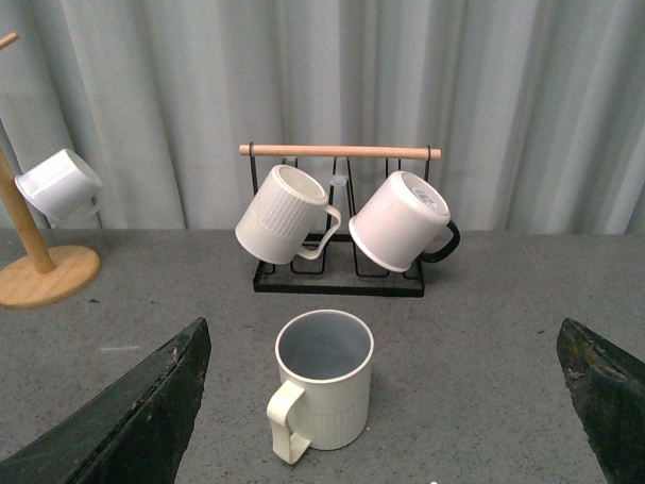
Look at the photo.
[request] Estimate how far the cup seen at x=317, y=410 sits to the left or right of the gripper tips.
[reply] 2.8 centimetres to the left
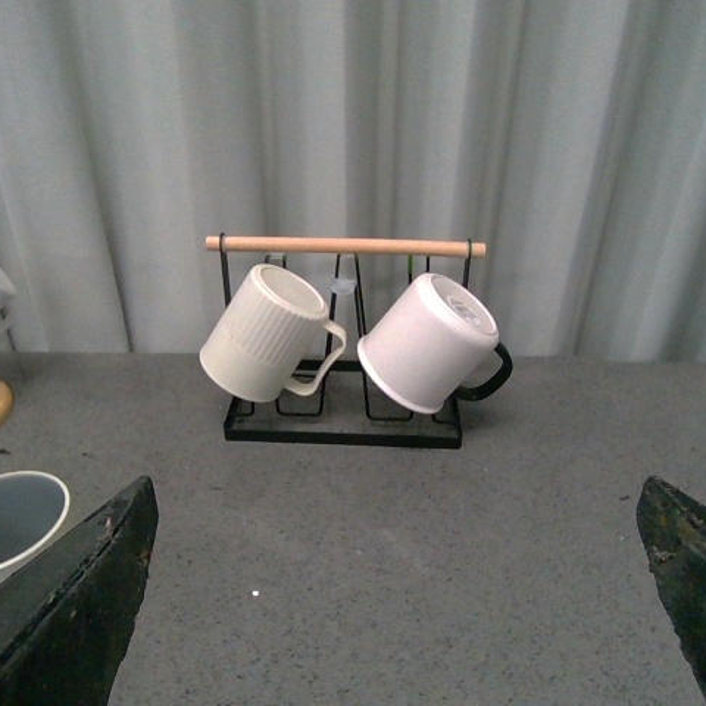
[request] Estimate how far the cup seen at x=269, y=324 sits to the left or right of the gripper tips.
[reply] 6.4 centimetres to the left
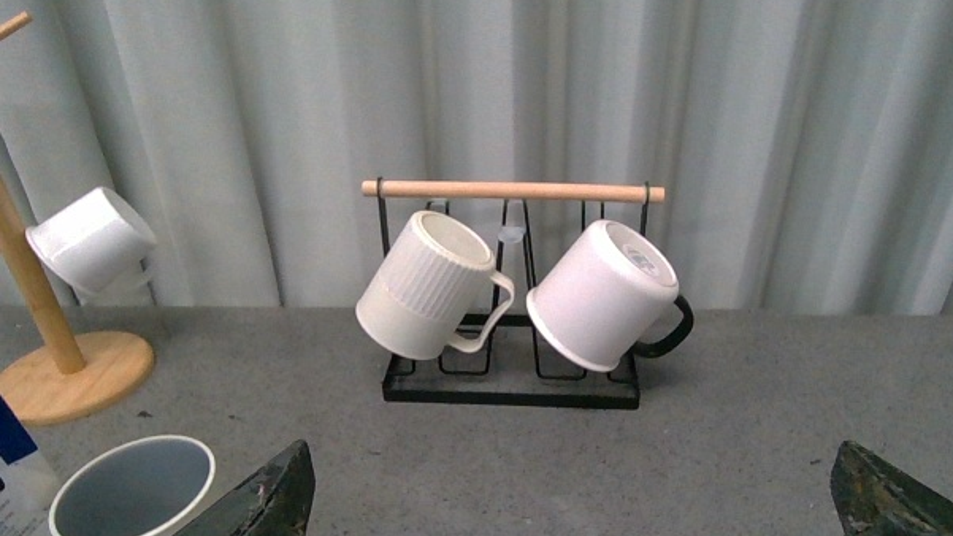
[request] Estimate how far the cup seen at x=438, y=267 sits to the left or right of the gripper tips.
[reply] 6.2 centimetres to the left
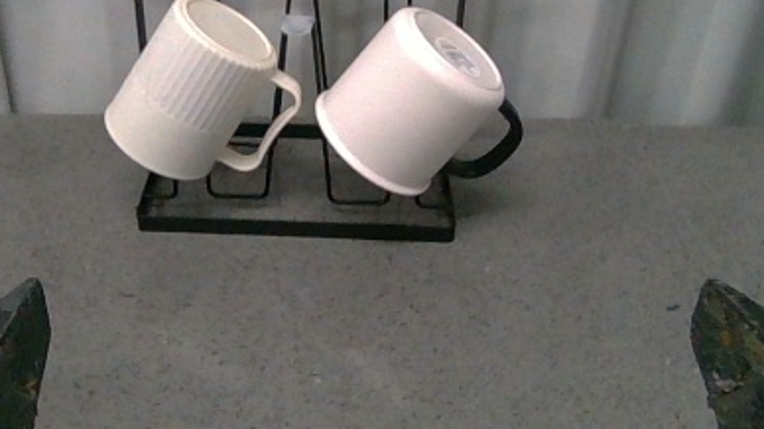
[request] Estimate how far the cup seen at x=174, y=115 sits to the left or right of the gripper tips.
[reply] 8.2 centimetres to the left
